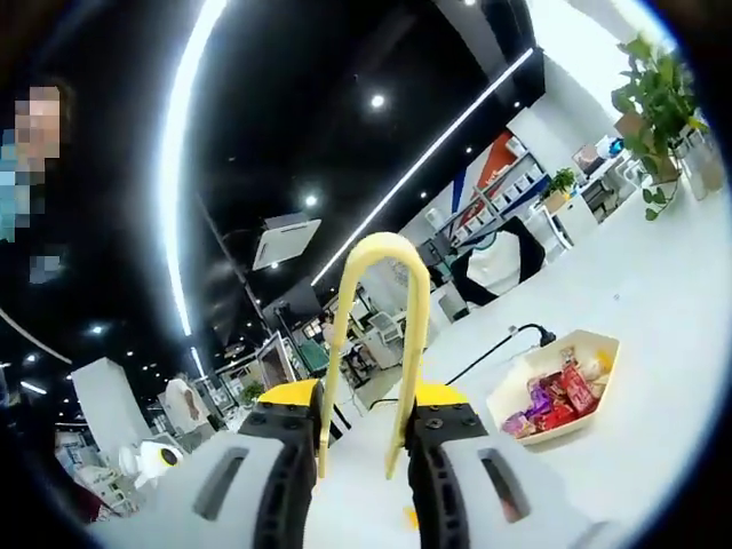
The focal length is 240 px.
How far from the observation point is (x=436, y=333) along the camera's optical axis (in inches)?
129.89

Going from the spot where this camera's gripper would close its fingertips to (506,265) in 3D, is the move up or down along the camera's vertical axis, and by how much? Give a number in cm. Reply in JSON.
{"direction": "up", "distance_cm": 8.8}

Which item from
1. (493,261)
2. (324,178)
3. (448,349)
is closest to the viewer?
(448,349)

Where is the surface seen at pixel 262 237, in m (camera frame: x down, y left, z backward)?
(-0.450, 1.272, -2.819)

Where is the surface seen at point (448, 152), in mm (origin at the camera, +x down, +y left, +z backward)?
(-2351, -1665, -4064)

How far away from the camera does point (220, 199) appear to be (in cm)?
229.5

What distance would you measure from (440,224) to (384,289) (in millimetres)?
2178

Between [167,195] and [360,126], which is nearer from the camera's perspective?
[167,195]

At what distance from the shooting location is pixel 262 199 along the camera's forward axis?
272.2cm

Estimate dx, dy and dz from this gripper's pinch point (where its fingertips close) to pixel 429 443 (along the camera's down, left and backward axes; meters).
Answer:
(-0.002, -0.009, 0.068)

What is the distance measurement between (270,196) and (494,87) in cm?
342.9

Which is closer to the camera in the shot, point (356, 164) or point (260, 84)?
point (260, 84)

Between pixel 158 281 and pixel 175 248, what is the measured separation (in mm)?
1208

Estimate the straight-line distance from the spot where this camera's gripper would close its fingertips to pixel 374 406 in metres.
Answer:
0.645

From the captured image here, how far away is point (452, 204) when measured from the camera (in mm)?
5065

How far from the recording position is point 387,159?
337.8 centimetres

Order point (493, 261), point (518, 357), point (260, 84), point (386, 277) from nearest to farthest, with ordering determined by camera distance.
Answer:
1. point (518, 357)
2. point (493, 261)
3. point (260, 84)
4. point (386, 277)

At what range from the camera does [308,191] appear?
3105 millimetres

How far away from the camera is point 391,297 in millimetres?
6034

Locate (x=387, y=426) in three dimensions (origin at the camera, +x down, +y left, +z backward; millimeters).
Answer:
(364, -56, -486)

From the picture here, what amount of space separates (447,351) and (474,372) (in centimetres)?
27.9

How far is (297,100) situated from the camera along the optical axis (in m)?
1.814

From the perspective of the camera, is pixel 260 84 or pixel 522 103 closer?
pixel 260 84

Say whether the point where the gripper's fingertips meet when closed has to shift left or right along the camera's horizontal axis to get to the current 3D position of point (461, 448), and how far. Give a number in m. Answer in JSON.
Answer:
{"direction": "right", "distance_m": 0.018}

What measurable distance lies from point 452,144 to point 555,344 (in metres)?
4.621

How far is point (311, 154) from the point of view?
8.427ft

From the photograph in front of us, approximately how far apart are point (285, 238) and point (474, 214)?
3.823 meters
